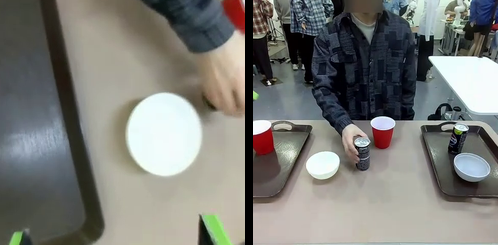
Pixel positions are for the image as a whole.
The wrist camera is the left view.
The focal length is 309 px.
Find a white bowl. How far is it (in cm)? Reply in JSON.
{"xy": [165, 134], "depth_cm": 41.6}
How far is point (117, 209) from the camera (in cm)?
43.2
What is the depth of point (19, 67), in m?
0.407
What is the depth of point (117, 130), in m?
0.445
